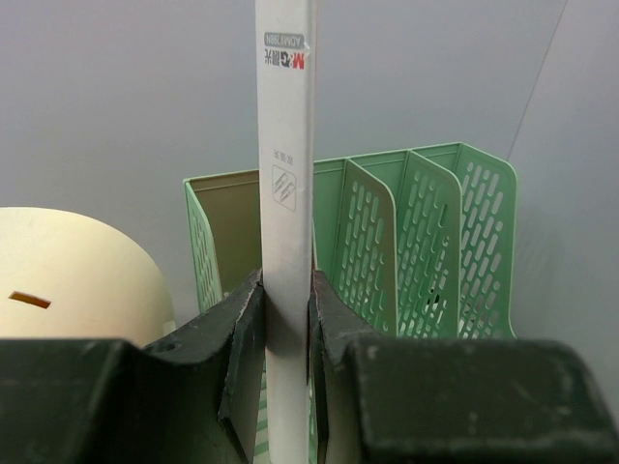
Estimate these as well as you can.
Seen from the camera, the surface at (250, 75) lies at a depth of 15.7 inches.
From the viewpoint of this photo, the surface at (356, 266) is 16.5 inches away.
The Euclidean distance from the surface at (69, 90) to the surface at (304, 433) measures 14.9 inches.
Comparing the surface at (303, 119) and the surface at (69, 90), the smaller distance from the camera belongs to the surface at (303, 119).
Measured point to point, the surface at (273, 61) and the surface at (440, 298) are 15.1 inches apart.
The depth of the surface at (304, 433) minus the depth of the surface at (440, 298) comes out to -10.8 inches.
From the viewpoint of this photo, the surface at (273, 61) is 3.5 inches away.
